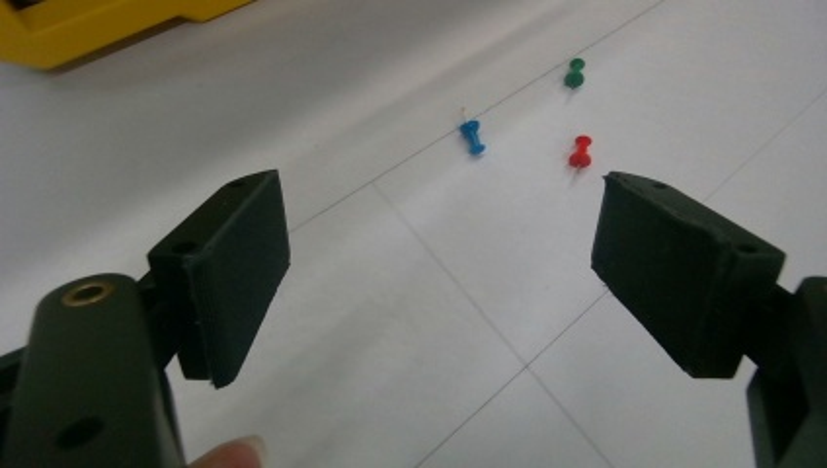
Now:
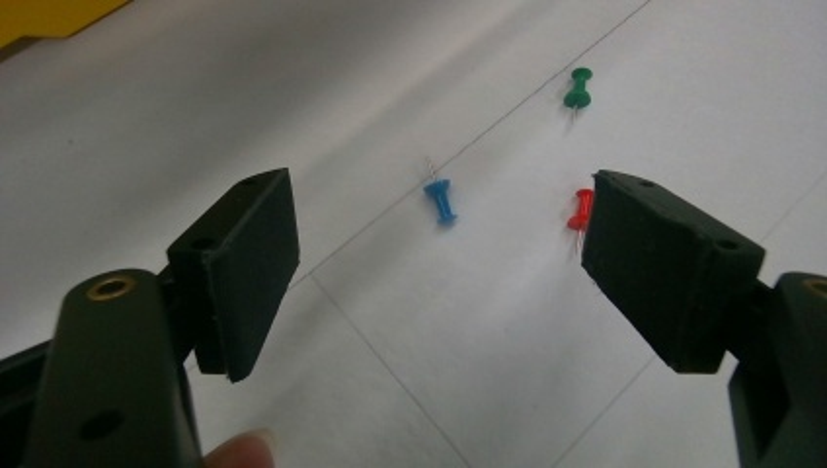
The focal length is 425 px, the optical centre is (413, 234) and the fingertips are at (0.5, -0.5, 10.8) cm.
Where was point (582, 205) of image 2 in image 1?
[580, 149]
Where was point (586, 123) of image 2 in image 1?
[582, 98]
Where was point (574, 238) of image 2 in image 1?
[574, 173]
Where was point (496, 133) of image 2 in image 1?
[513, 100]
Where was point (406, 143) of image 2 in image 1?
[446, 100]
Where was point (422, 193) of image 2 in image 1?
[458, 134]
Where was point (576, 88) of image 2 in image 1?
[573, 72]
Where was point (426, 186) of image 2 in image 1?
[461, 126]
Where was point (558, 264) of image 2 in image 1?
[562, 188]
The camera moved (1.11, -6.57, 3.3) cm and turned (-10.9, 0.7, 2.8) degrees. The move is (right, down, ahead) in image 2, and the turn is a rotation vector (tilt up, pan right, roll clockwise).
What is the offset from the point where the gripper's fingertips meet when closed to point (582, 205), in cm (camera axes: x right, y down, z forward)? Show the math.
Same point in image 1: (580, 149)
Lens distortion: small
With the camera's turn undone = (580, 149) rotated by (10.9, -0.7, -2.8) degrees = (577, 53)
Shift in y = 53 - 205 = -152 px
Pixels from centre = 53 - 234 = -181 px
Depth = (focal length * move down - pixels from centre * move ahead) / shift = (425 * (-6.57) - (-181) * 3.3) / (-152) = (-2792.25 - (-597.3)) / (-152) = -2194.95 / (-152) = 14.4 cm
Right of the camera = (x - centre x) * depth / focal length = (582 - 413) * 14.4 / 425 = 5.7 cm
Down from the camera = (y - centre y) * depth / focal length = (205 - 234) * 14.4 / 425 = -1.0 cm
Offset = (right, down, depth) - fingertips = (5.7, -1.0, 14.4) - (0.5, -0.5, 10.8) = (5.2, -0.5, 3.6) cm
Between the fingers? no
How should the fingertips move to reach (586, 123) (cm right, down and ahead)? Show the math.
Same point in image 1: (582, 98)
Lens distortion: small
With the camera's turn undone = (582, 98) rotated by (10.9, -0.7, -2.8) degrees = (581, -6)
Shift in y = -6 - 123 = -129 px
Pixels from centre = -6 - 234 = -240 px
Depth = (focal length * move down - pixels from centre * move ahead) / shift = (425 * (-6.57) - (-240) * 3.3) / (-129) = (-2792.25 - (-792)) / (-129) = -2000.25 / (-129) = 15.5 cm
Right of the camera = (x - centre x) * depth / focal length = (586 - 413) * 15.5 / 425 = 6.3 cm
Down from the camera = (y - centre y) * depth / focal length = (123 - 234) * 15.5 / 425 = -4.0 cm
Offset = (right, down, depth) - fingertips = (6.3, -4.0, 15.5) - (0.5, -0.5, 10.8) = (5.8, -3.5, 4.7) cm
Between the fingers? no
